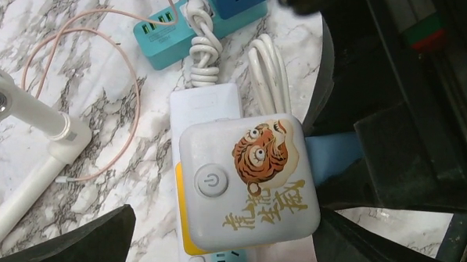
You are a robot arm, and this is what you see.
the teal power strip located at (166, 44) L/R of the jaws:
left
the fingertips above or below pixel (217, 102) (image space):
below
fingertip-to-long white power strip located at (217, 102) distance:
7.9 in
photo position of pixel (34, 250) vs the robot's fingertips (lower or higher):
lower
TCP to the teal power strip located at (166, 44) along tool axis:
10.3 in
